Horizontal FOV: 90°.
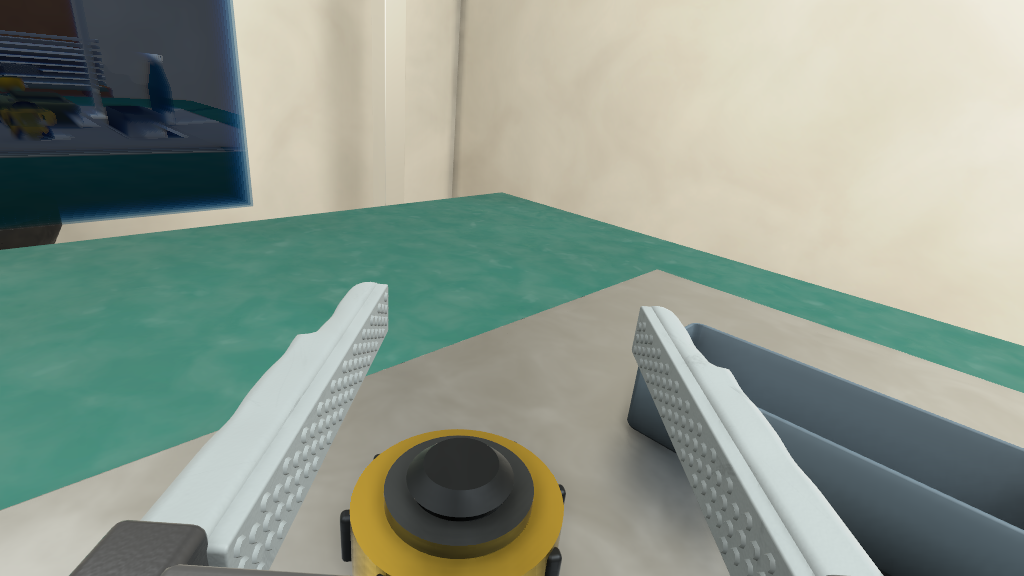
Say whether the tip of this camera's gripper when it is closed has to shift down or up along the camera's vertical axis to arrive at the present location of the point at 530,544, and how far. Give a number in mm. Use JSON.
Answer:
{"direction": "down", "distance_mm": 79}

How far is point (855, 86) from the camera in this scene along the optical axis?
1194mm

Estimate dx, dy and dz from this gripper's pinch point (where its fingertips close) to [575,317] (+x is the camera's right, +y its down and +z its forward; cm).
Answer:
(6.0, 1.8, 31.9)

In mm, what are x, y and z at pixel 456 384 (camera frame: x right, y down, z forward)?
(-39, 68, 363)

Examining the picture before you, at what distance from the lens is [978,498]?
0.28 meters

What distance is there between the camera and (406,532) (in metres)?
0.17

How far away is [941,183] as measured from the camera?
1.12m

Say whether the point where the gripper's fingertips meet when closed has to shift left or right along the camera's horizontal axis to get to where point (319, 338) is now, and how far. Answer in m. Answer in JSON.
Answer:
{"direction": "left", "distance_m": 0.047}

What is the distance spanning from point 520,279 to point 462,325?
142 millimetres

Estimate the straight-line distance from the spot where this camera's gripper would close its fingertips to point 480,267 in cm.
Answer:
45.5

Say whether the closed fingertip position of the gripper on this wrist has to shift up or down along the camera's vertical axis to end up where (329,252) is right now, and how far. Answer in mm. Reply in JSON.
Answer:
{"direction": "up", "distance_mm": 53}

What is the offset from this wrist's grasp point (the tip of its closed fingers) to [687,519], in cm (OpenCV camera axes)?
(9.1, 11.0, 9.8)

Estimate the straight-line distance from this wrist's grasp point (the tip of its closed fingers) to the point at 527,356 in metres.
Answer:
0.25

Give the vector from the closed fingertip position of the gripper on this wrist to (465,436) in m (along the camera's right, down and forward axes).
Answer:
(-0.020, 0.054, 0.051)

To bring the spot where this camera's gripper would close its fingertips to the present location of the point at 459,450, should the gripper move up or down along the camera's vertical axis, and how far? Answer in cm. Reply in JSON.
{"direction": "down", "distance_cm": 5.2}

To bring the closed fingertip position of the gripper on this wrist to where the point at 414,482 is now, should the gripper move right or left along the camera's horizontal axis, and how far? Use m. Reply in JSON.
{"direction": "left", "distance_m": 0.035}

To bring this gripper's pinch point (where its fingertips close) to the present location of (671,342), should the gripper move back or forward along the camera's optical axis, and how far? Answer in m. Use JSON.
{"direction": "back", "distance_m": 0.025}

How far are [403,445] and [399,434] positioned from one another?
0.306ft

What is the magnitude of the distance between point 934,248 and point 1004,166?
7.85 inches

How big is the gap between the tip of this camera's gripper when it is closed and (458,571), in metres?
0.08
